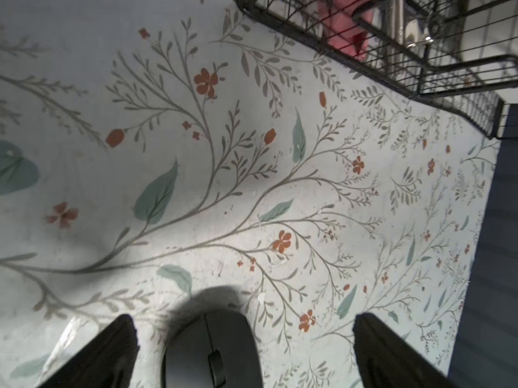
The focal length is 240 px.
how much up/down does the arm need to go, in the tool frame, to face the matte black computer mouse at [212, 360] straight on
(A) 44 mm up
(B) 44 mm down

B

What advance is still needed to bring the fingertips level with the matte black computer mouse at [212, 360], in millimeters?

12 mm

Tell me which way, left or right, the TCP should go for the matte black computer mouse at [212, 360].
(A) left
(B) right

A

